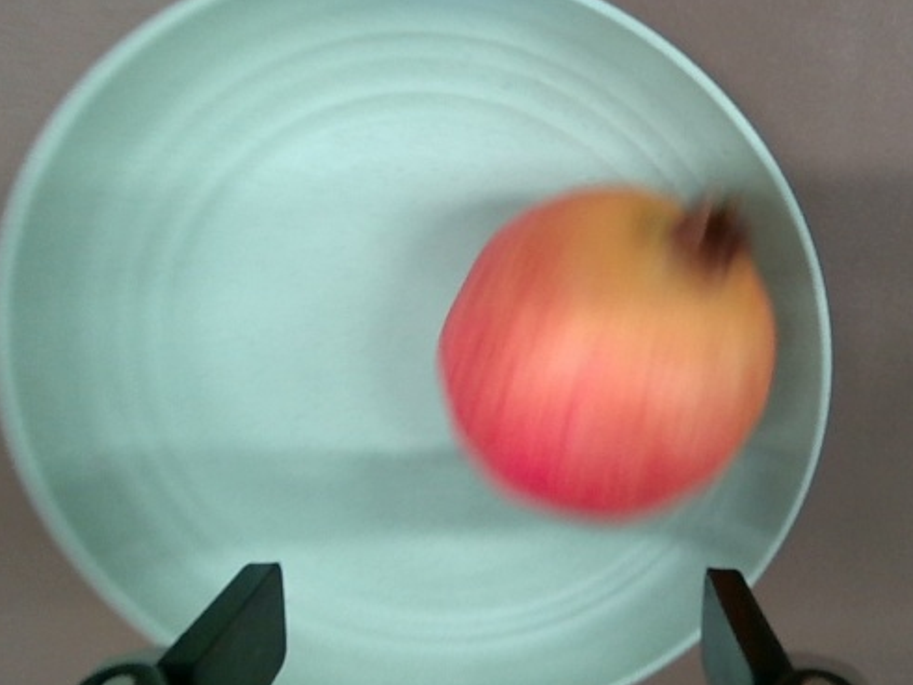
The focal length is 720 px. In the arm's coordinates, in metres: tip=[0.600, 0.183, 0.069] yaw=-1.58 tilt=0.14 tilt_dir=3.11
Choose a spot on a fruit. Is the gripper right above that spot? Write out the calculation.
Fruit: at (608, 349)
Going straight down, the gripper lands at: (511, 460)
Gap right in the picture ≈ 0.025 m
Gap up in the picture ≈ 0.054 m
Picture right, in the arm's axes = (cos(yaw), sin(yaw)) = (cos(-1.58), sin(-1.58)) = (-0.009, -1.000)
Picture up, in the arm's axes = (-sin(yaw), cos(yaw)) = (1.000, -0.009)
Move = gap right × picture right + gap up × picture up = 0.025 × (-0.009, -1.000) + 0.054 × (1.000, -0.009) = (0.054, -0.025) m
New position = tip + move = (0.600, 0.183) + (0.054, -0.025) = (0.654, 0.158) m
Distance to move = √(0.054² + (-0.025)²) = 0.060 m
Lined up (within 0.02 m)? 0.060 ≥ 0.02, so no
